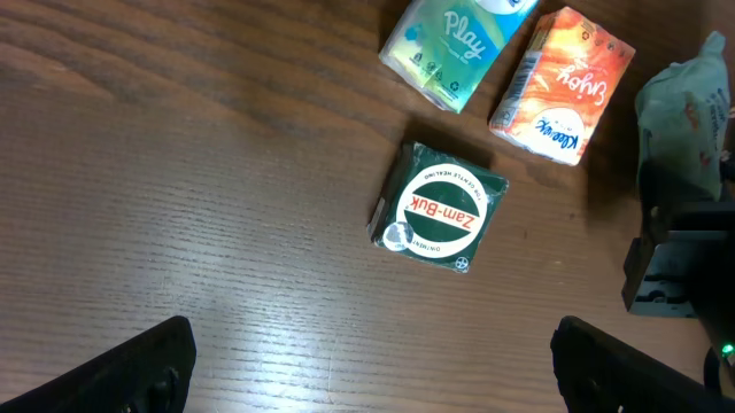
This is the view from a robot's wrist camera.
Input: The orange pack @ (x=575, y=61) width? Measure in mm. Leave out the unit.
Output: 53
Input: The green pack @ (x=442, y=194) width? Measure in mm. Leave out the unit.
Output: 64
